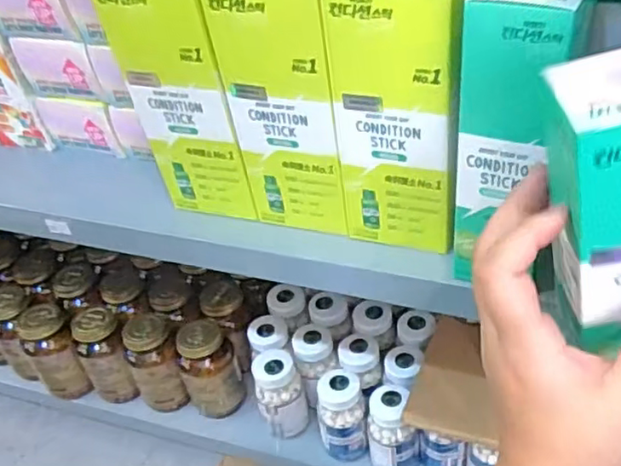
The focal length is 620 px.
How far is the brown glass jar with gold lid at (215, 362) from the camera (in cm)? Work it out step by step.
Endpoints: (194, 320), (226, 417)
Physical span ≈ 11.2 cm
Span in pixels = sqrt((226 - 194)^2 + (417 - 320)^2) = 102 px
Distance = focal length * physical span / span in pixels = 620 * 11.2 / 102 = 68.1 cm
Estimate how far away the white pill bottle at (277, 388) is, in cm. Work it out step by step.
Endpoints: (267, 349), (291, 438)
Physical span ≈ 9.6 cm
Span in pixels = sqrt((291 - 267)^2 + (438 - 349)^2) = 92 px
Distance = focal length * physical span / span in pixels = 620 * 9.6 / 92 = 64.7 cm
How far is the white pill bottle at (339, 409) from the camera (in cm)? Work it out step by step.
Endpoints: (338, 368), (343, 461)
Physical span ≈ 9.5 cm
Span in pixels = sqrt((343 - 338)^2 + (461 - 368)^2) = 93 px
Distance = focal length * physical span / span in pixels = 620 * 9.5 / 93 = 63.3 cm
